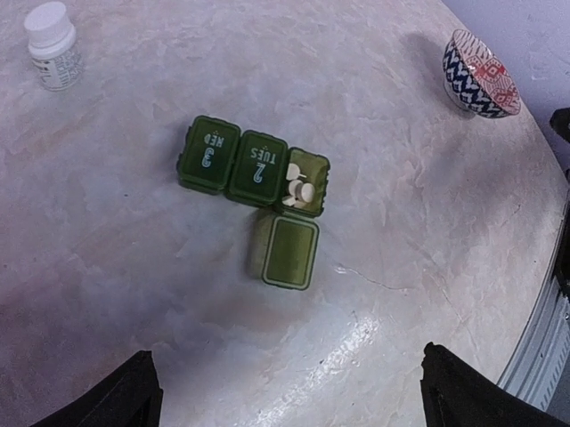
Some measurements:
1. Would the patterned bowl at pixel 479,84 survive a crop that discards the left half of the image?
yes
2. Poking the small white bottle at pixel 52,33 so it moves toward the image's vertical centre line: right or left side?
left
